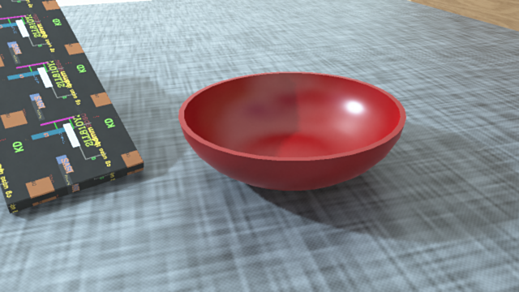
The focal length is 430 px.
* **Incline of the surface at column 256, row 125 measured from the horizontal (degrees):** 30 degrees
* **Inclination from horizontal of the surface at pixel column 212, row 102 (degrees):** 66 degrees
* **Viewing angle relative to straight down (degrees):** 62 degrees
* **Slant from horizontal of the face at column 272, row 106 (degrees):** 47 degrees
